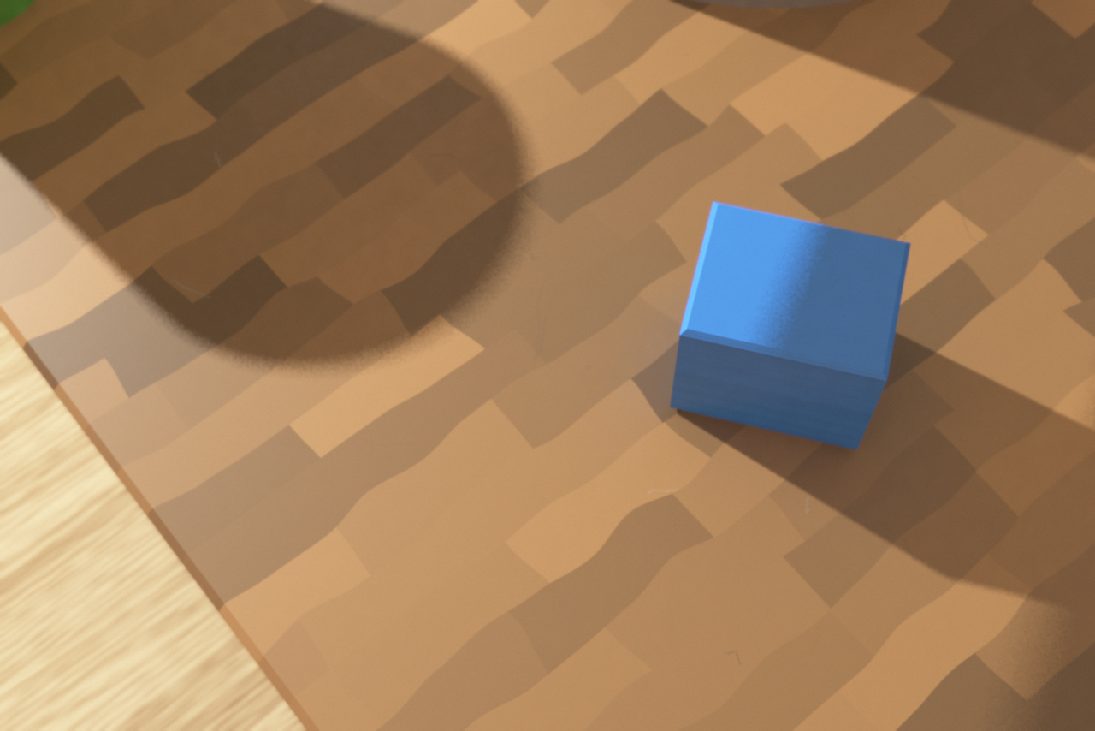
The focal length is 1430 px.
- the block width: 1.7 in.
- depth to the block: 11.7 in.
